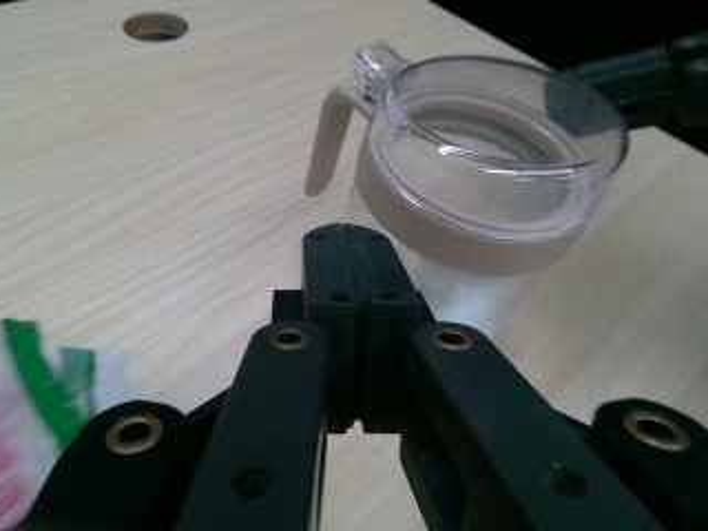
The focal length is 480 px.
The jar near (x=487, y=167) lies at roughly 12.3cm from the camera.
The image puts the spot at pixel (x=178, y=255) at a depth of 23.0cm.
The depth of the spot at pixel (x=253, y=224) is 25.2cm.
The spot at pixel (x=589, y=341) has a depth from the camera of 24.5cm.
Measured from the camera, the spot at pixel (x=410, y=423) is 8.3cm away.
A string stretched from the spot at pixel (x=253, y=224) to the spot at pixel (x=149, y=116) would measure 11.3cm.
Out of the spot at pixel (x=149, y=116) and the spot at pixel (x=149, y=436), closest to the camera is the spot at pixel (x=149, y=436).
The jar near (x=487, y=167) and the spot at pixel (x=178, y=255) sit about 16.2cm from each other.
